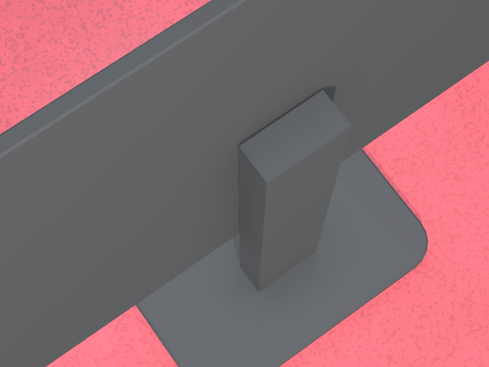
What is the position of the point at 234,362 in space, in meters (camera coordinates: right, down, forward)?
(-0.008, 0.135, 0.761)

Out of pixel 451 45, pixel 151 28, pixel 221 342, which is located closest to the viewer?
pixel 451 45

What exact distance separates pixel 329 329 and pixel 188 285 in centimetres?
11.4

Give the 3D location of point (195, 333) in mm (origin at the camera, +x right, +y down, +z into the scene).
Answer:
(-37, 114, 768)

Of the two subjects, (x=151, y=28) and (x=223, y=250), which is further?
(x=151, y=28)

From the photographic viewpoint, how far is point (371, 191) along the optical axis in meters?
0.80

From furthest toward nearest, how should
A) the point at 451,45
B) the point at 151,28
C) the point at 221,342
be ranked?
the point at 151,28
the point at 221,342
the point at 451,45

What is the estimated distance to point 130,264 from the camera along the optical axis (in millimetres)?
592

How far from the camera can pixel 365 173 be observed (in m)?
0.81

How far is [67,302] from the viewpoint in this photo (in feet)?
1.89

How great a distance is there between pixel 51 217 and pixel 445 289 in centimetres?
42.4

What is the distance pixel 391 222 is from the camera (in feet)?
2.61

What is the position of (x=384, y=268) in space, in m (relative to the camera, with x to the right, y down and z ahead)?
(0.109, 0.066, 0.784)

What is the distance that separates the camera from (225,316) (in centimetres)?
77.2

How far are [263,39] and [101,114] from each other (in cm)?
8.3

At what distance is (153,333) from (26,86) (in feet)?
0.77

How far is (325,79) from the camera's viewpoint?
1.743ft

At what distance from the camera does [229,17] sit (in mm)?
390

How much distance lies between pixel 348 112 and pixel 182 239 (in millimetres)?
127

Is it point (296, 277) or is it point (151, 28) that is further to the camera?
point (151, 28)

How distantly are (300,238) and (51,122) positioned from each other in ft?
1.17

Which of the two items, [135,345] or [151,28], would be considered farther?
[151,28]

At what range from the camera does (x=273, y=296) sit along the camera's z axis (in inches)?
30.60
